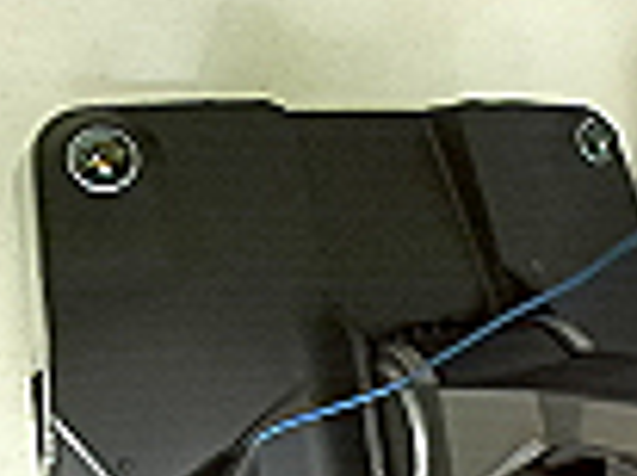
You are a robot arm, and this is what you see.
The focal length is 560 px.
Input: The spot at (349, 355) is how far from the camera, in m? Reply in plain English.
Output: The distance between the lens and the spot at (349, 355) is 0.445 m.
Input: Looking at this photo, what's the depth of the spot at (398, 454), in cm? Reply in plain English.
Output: The spot at (398, 454) lies at roughly 40.6 cm from the camera.
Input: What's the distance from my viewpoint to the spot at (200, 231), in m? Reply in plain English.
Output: The spot at (200, 231) is at a depth of 0.473 m.
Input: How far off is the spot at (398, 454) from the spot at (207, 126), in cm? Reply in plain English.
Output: The distance separating the spot at (207, 126) and the spot at (398, 454) is roughly 31.3 cm.
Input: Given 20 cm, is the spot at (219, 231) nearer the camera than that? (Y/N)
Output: N.
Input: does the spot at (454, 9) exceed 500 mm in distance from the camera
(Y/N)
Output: Y.
